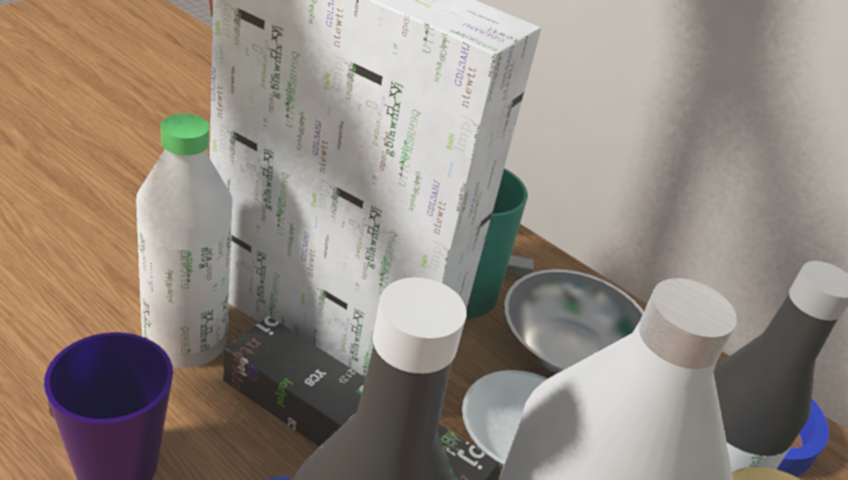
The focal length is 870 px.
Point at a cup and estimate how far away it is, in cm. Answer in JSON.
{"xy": [109, 392], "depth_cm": 56.9}
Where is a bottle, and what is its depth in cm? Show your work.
Location: (185, 246)
Edge pixels: (138, 240), (230, 240)
Apparent size = 230 − 138 = 92 px
Real size ≈ 6.1 cm
Depth = focal length × real size / apparent size = 870 × 6.1 / 92 = 57.7 cm
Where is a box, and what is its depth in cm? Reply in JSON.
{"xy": [359, 151], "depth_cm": 55.4}
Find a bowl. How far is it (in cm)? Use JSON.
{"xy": [566, 317], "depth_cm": 76.1}
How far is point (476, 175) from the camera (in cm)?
52.8
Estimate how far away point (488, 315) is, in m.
0.754
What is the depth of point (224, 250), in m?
0.607
